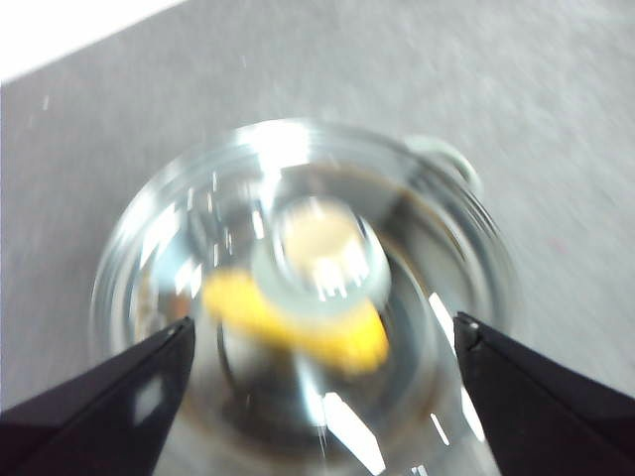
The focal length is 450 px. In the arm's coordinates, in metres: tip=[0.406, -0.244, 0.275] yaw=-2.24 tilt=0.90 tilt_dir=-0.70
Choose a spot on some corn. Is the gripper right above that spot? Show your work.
Corn: pixel (299, 322)
Where the gripper would land: (315, 430)
Error right in the image ≈ -0.010 m
Error up in the image ≈ 0.035 m
Image right, in the arm's axes = (cos(yaw), sin(yaw)) = (cos(-2.24), sin(-2.24)) = (-0.620, -0.784)
Image up, in the arm's axes = (-sin(yaw), cos(yaw)) = (0.784, -0.620)
Move = error right · image right + error up · image up = -0.010 · (-0.620, -0.784) + 0.035 · (0.784, -0.620) = (0.034, -0.014) m
Goal = tip + move = (0.406, -0.244) + (0.034, -0.014) = (0.440, -0.258) m
Length of the move = √(0.034² + (-0.014)²) = 0.037 m
Lined up (within 0.02 m)? 0.037 ≥ 0.02, so no
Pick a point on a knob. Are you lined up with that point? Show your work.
Knob: pixel (319, 260)
Where the gripper would land: (315, 430)
Error right in the image ≈ 0.000 m
Error up in the image ≈ 0.055 m
Image right, in the arm's axes = (cos(yaw), sin(yaw)) = (cos(-2.24), sin(-2.24)) = (-0.620, -0.784)
Image up, in the arm's axes = (-sin(yaw), cos(yaw)) = (0.784, -0.620)
Move = error right · image right + error up · image up = 0.000 · (-0.620, -0.784) + 0.055 · (0.784, -0.620) = (0.043, -0.034) m
Goal = tip + move = (0.406, -0.244) + (0.043, -0.034) = (0.449, -0.278) m
Length of the move = √(0.043² + (-0.034)²) = 0.055 m
Lined up (within 0.02 m)? 0.055 ≥ 0.02, so no
